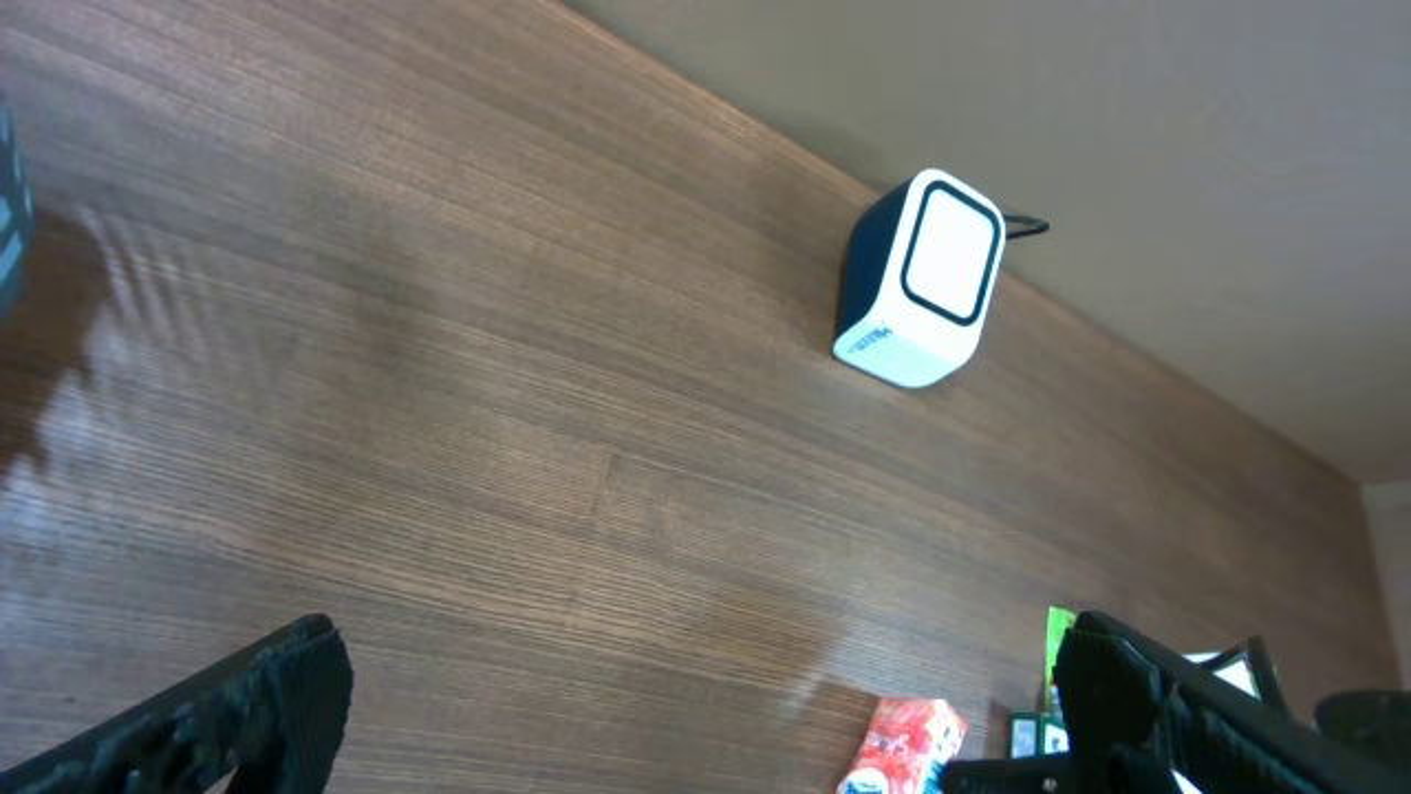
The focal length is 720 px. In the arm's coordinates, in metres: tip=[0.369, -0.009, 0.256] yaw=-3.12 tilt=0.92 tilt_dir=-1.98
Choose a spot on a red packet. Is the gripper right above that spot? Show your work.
Red packet: pixel (909, 748)
Spot straight below the gripper: (412, 655)
Offset right in the image ~ 0.268 m
Offset up in the image ~ -0.046 m
Image right, in the arm's axes = (cos(yaw), sin(yaw)) = (cos(-3.12), sin(-3.12)) = (-1.000, -0.022)
Image up, in the arm's axes = (-sin(yaw), cos(yaw)) = (0.022, -1.000)
Move = offset right * image right + offset up * image up = 0.268 * (-1.000, -0.022) + (-0.046) * (0.022, -1.000) = (-0.269, 0.040) m
New position = tip + move = (0.369, -0.009) + (-0.269, 0.040) = (0.100, 0.031) m
Distance to move = sqrt((-0.269)**2 + 0.040**2) = 0.272 m
Lined up (within 0.02 m)? 0.272 >= 0.02, so no
